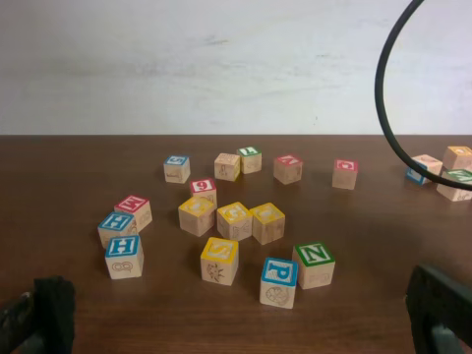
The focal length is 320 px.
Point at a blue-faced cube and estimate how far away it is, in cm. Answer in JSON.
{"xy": [124, 251], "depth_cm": 30.6}
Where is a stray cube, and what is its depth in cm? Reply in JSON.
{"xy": [220, 254], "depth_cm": 30.2}
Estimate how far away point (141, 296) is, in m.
0.298
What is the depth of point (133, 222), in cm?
35.1
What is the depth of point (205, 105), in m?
0.602
